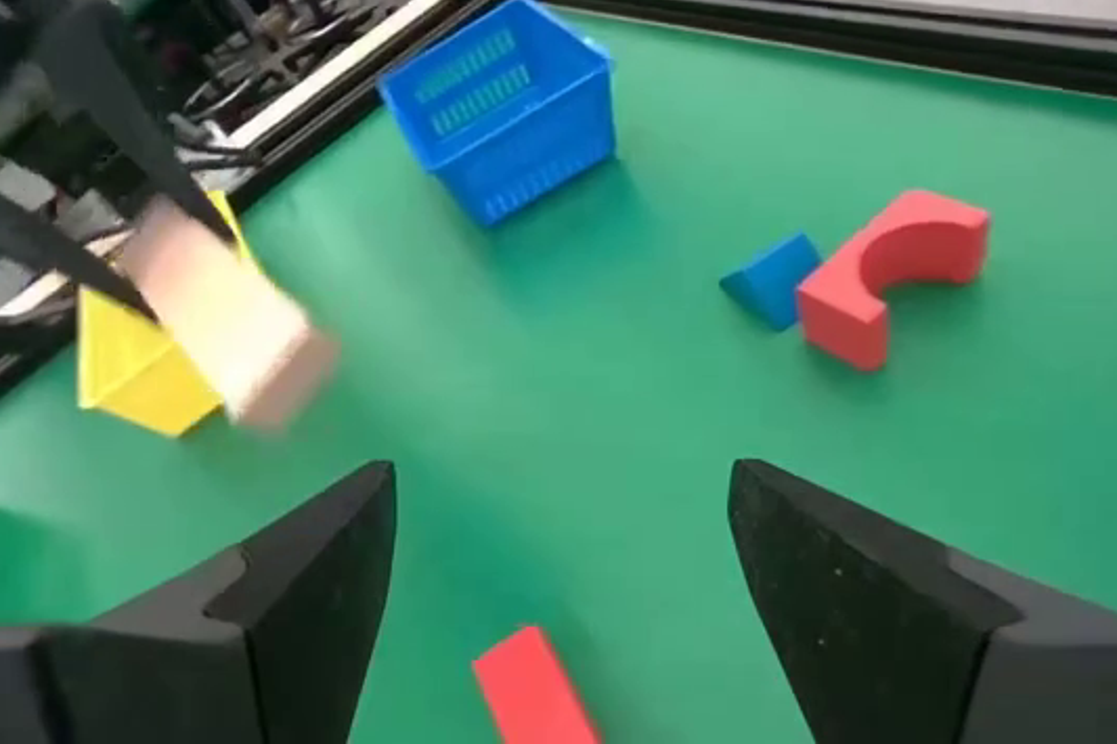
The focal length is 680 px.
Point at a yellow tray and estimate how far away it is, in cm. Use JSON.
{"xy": [141, 384], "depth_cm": 35.4}
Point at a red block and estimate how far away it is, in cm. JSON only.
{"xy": [918, 244], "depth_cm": 24.5}
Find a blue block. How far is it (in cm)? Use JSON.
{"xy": [759, 283], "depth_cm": 27.4}
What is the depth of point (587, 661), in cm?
22.6
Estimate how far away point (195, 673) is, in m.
0.05
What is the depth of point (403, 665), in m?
0.25
